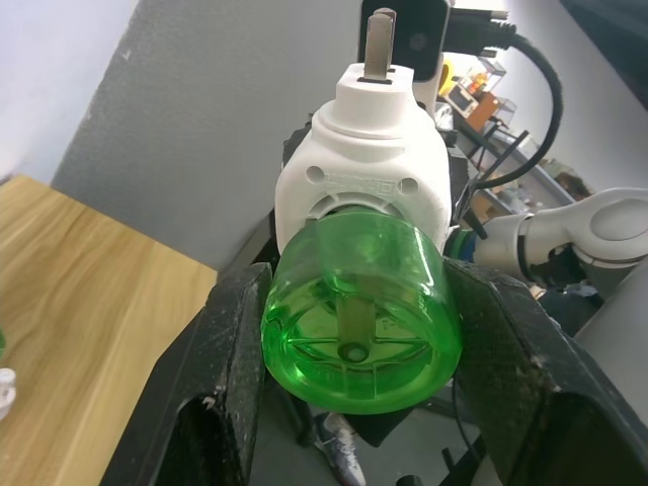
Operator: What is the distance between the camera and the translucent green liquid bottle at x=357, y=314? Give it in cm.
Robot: Roughly 8.3 centimetres.
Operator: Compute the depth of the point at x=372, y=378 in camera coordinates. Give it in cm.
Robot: 9.0 centimetres, roughly.
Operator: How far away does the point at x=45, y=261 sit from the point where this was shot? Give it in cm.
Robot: Roughly 41.9 centimetres.
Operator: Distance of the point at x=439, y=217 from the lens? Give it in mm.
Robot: Around 105 millimetres.
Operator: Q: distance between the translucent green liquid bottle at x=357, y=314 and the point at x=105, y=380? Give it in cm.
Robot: Best guess: 35.9 centimetres.
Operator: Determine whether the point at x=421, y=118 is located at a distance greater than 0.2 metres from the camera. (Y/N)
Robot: N
